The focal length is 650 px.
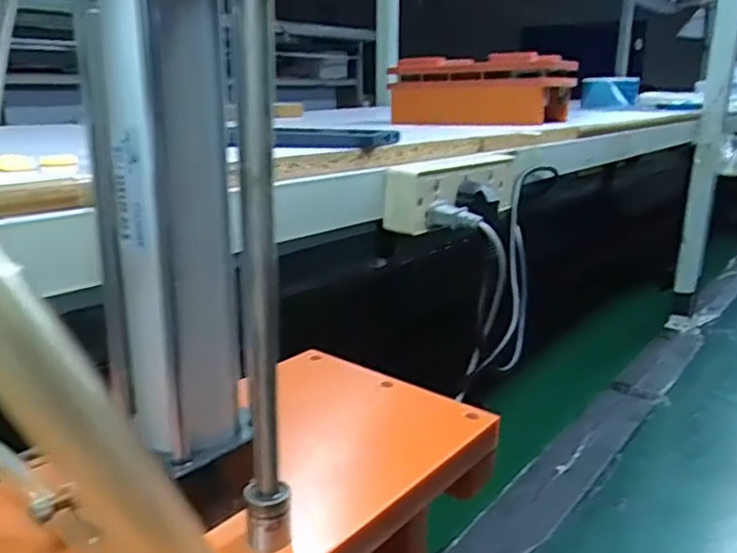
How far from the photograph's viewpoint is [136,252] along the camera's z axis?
20.1cm

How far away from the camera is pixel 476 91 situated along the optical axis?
3.005ft

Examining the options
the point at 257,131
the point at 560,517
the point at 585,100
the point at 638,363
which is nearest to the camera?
the point at 257,131

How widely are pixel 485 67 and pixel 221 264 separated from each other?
0.771m

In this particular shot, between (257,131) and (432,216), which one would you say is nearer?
(257,131)

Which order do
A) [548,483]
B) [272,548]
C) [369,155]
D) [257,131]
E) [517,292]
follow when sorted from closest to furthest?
[257,131], [272,548], [369,155], [517,292], [548,483]

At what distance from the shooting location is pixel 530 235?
2.225 m

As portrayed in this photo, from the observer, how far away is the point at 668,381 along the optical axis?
1.177 m

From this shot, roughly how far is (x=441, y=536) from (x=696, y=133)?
39.92 inches

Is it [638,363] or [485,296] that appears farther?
[638,363]

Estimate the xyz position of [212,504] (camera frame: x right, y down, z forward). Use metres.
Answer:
(-0.056, 0.081, 0.232)

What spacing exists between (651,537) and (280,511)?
675 mm

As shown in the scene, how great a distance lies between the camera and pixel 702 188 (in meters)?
1.359

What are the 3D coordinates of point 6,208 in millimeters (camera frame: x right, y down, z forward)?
(-138, -26, 248)

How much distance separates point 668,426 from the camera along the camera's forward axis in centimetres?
101.2

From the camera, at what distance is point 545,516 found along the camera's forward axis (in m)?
0.778

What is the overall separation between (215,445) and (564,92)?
834mm

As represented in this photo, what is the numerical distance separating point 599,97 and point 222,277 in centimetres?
159.3

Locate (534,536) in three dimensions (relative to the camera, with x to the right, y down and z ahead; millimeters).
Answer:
(188, 295, 740)

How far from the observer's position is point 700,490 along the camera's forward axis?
0.863 meters

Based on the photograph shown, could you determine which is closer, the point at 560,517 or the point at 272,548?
the point at 272,548

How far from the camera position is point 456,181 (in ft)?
1.771

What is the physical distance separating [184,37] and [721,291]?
1.738m
